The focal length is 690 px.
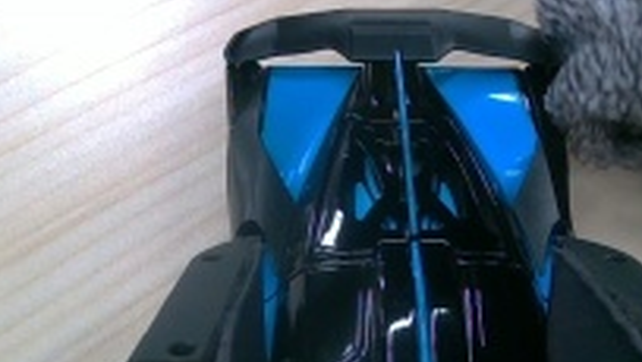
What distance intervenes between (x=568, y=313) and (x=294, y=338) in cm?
3.6

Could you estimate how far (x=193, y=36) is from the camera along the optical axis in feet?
0.630

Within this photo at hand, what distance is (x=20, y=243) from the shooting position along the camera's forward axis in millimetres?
150

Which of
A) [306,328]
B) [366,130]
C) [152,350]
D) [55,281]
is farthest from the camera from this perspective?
[55,281]

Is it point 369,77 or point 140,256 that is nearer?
point 369,77

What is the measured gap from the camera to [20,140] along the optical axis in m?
0.168

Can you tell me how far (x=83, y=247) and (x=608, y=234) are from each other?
0.385ft

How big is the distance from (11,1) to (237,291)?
0.153m

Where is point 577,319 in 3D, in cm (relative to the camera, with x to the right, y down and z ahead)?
(3.2, 1.7, 8.2)

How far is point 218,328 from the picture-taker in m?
0.074

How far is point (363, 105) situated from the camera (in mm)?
120

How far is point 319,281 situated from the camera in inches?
3.69

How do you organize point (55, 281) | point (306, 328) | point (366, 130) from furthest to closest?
point (55, 281), point (366, 130), point (306, 328)

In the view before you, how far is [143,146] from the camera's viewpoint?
0.167m

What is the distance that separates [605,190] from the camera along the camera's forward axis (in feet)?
0.530

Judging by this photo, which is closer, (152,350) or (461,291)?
(152,350)

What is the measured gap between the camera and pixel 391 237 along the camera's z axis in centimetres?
9.7

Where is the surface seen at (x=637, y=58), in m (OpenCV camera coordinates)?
(0.062, -0.024, 0.135)

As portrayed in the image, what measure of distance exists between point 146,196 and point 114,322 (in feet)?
0.105

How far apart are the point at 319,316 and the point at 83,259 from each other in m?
0.076

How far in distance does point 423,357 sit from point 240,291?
25mm

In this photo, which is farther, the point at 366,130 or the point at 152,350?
the point at 366,130

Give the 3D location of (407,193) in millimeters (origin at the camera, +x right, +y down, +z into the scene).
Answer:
(13, 2, 102)
